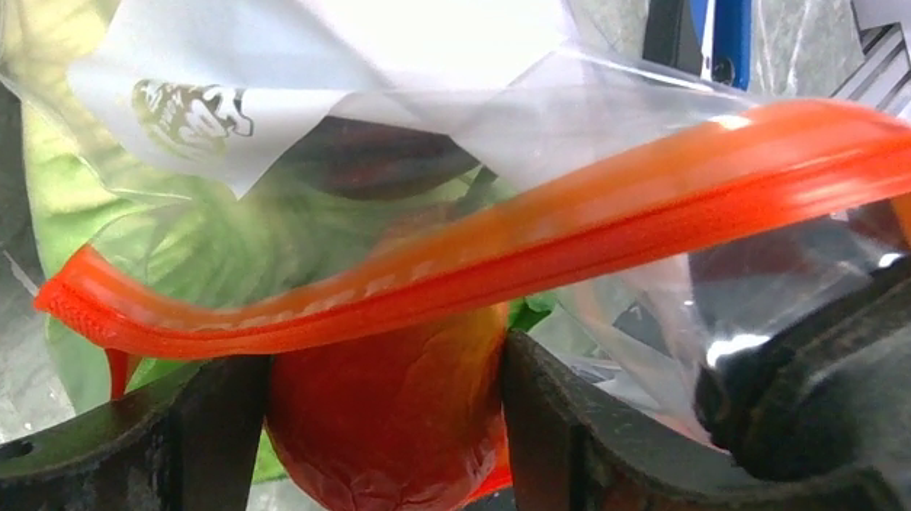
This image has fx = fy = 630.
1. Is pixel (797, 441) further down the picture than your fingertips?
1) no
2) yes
2
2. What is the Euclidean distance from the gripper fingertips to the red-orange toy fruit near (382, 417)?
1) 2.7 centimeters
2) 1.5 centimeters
1
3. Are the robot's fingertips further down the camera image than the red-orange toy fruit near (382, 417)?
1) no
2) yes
1
